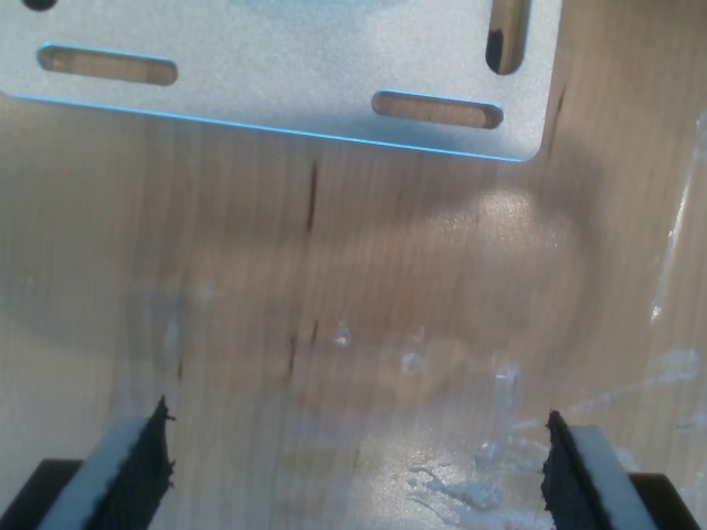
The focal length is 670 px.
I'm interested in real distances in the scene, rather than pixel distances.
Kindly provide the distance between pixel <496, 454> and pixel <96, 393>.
10.4 centimeters

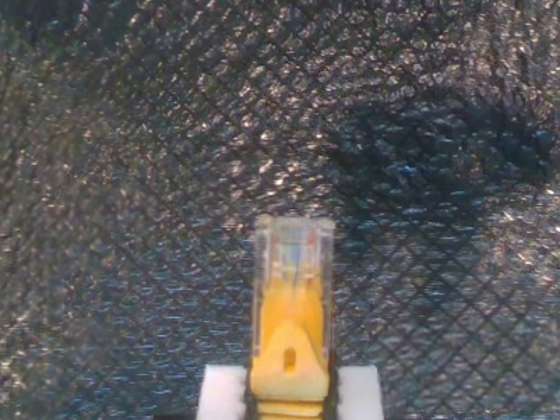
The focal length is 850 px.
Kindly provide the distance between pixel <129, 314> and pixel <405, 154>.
13.3 centimeters

